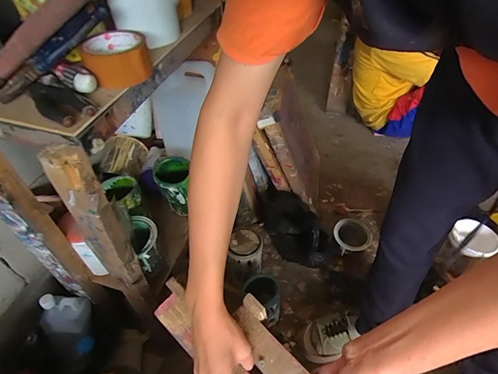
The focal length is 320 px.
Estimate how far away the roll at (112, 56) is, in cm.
48.2
